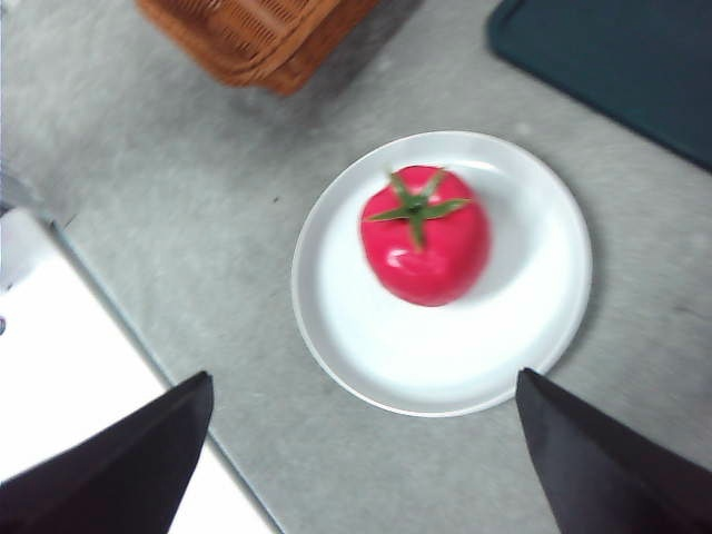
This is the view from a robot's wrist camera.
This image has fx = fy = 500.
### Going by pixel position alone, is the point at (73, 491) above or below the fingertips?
In the photo, the point at (73, 491) is below the fingertips.

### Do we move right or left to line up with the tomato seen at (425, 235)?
The answer is right.

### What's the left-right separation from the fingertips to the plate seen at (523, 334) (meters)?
0.093 meters to the right to line up with the plate seen at (523, 334).

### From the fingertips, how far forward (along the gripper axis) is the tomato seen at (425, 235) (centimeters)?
I'd say 16.0 centimeters.

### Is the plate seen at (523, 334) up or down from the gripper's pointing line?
To aim directly at the plate seen at (523, 334), the end effector must shift, in its own frame, down.

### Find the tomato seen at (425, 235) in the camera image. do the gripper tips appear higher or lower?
The gripper tips are lower in the camera image.

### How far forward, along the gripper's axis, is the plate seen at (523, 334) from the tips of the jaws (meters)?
0.158 meters along the approach axis.

